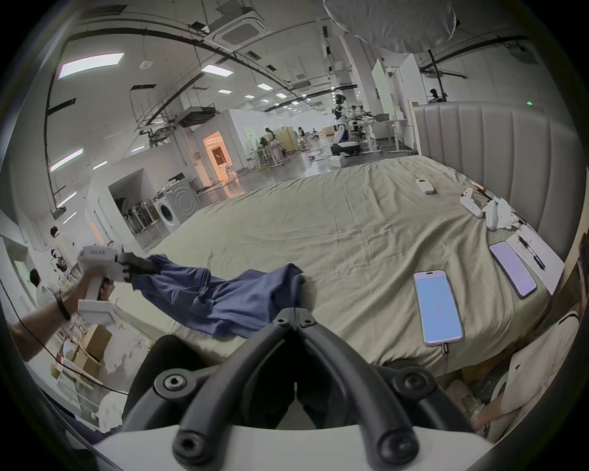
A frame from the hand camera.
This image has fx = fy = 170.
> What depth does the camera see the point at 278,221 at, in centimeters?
68.9cm
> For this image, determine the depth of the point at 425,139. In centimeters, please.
76.8cm
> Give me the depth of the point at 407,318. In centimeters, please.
23.1cm
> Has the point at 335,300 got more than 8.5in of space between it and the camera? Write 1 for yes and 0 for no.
1
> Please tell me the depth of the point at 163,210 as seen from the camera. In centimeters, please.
247.4cm
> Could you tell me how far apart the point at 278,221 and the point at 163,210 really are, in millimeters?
2895mm
